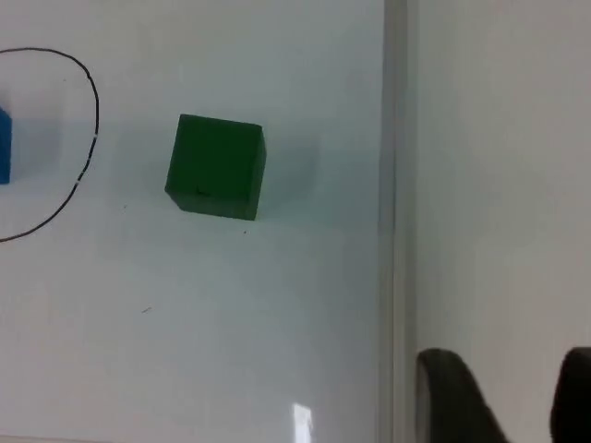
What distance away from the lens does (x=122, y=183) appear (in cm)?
37.6

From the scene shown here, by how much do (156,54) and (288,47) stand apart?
93mm

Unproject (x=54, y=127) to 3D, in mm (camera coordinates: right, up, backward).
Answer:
(-164, 75, -388)

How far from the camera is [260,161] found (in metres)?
0.348

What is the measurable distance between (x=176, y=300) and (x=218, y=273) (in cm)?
3.1

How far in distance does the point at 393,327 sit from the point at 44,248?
22.8 centimetres

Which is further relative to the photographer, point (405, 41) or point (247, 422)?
point (405, 41)

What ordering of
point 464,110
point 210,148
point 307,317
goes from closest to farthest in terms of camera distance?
point 210,148 → point 307,317 → point 464,110

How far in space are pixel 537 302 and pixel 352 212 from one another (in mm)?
126

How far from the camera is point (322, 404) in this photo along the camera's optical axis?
33.7cm

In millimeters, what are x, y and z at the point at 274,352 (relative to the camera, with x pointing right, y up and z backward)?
(-12, -70, -345)

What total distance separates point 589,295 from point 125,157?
0.311 meters

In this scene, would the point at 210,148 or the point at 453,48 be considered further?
the point at 453,48

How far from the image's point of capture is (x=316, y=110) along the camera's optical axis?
15.18 inches

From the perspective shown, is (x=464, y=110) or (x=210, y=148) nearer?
(x=210, y=148)

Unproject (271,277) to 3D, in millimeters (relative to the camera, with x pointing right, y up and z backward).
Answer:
(-14, -25, -357)

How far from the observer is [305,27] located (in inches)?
15.87

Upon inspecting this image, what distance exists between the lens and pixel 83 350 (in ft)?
1.147

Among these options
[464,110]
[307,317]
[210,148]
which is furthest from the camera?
[464,110]

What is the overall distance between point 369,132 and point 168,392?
0.695ft

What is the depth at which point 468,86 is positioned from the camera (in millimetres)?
389

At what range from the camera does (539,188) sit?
368mm

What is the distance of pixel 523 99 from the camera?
38.5 cm
